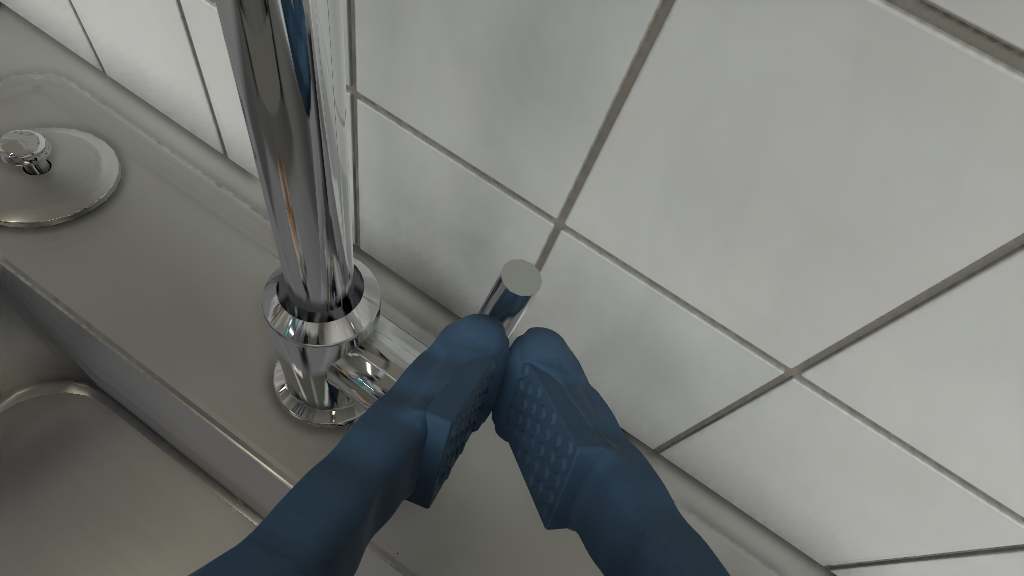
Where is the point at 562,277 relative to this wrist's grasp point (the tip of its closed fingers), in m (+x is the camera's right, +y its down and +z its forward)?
(0.024, -0.025, 0.082)

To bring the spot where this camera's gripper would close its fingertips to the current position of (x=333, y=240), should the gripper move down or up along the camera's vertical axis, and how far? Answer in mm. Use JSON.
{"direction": "up", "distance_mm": 34}

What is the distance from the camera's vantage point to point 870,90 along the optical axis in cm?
11.5

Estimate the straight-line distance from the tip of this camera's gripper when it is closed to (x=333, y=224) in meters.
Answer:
0.061

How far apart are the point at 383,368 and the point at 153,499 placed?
0.281 meters

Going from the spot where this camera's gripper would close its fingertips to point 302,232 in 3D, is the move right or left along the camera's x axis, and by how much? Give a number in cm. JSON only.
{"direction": "left", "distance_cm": 5.5}

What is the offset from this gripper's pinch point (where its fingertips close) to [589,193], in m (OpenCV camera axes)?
(0.030, -0.053, 0.044)

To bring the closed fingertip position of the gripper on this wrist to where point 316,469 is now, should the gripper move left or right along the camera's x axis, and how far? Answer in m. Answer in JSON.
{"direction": "left", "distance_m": 0.026}

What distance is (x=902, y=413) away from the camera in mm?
170

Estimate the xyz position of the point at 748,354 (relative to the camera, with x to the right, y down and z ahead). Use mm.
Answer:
(87, 24, 189)

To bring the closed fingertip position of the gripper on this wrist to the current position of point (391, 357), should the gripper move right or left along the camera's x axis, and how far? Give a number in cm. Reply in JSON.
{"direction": "left", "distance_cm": 4.2}

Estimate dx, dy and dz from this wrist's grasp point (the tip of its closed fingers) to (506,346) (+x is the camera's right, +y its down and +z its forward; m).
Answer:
(0.002, -0.007, -0.013)

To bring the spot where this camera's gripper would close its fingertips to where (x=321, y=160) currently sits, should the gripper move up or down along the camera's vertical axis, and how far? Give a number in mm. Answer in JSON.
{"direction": "up", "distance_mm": 51}

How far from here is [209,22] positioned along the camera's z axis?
8.96 inches

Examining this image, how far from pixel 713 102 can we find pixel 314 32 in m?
0.098

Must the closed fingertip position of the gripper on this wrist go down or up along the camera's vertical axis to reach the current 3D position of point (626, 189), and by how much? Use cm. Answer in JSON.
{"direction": "up", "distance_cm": 5.3}

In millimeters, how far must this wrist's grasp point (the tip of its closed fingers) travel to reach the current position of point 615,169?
76

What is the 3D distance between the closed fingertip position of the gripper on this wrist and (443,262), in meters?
0.131

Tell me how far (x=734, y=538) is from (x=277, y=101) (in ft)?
0.905

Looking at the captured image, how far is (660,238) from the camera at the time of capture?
0.174 meters
